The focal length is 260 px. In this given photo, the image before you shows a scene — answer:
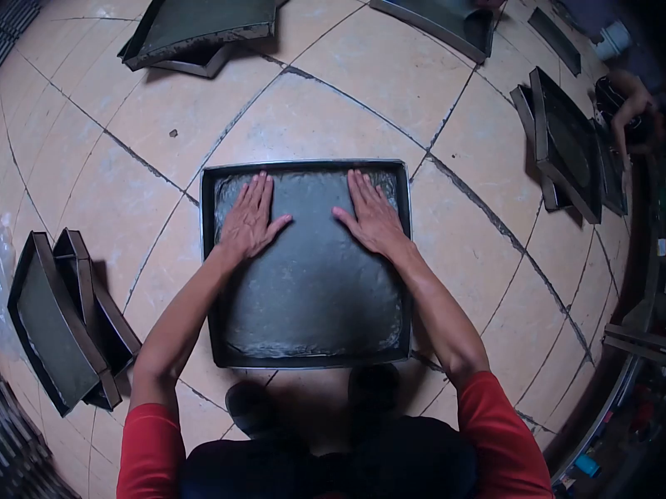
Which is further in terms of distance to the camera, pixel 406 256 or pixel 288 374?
pixel 288 374

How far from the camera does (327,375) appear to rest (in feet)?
1.72

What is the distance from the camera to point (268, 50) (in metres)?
0.50

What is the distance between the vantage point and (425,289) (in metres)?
0.38

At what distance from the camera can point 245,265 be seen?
50.1cm

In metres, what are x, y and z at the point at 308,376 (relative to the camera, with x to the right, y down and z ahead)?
(-0.052, 0.286, 0.523)

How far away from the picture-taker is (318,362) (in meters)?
0.53

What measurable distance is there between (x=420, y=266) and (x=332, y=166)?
26.4cm

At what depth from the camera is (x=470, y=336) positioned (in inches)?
13.02

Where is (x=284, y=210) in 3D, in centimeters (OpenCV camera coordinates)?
(-9.7, -7.9, 50.6)

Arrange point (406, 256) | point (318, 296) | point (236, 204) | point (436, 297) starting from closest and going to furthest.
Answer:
point (436, 297)
point (406, 256)
point (236, 204)
point (318, 296)

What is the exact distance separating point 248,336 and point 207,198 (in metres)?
0.30

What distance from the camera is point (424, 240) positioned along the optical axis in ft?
1.79

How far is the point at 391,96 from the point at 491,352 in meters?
0.72

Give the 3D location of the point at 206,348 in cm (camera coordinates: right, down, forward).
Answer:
(-28.2, 22.5, 49.4)

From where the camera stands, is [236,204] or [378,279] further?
[378,279]

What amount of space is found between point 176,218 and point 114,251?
21.1cm

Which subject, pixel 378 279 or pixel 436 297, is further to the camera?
pixel 378 279

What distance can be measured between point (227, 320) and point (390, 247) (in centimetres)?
36.7

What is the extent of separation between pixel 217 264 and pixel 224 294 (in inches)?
5.67

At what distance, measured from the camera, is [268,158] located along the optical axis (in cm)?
50.8

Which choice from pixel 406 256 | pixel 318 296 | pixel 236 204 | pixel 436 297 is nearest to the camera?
pixel 436 297

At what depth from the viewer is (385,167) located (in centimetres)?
52.7
